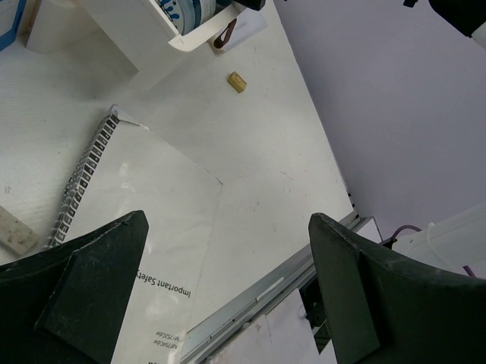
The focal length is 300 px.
1. To correct an aim that landed on the white block at [15, 231] when the booklet at [171, 220] was the target, which way in the image should it move, left or right?
right
2. If tape were laid horizontally from the left edge of the picture, which would it reach only using more tape, the eraser at [238, 82] or the white block at [15, 231]?
the eraser
3. Should an alarm that triggers when the booklet at [171, 220] is right of the gripper in the camera view stay silent?
yes
4. Which statement about distance from the camera is true: the white block at [15, 231] is nearer or the eraser at [238, 82] is nearer?
the white block is nearer
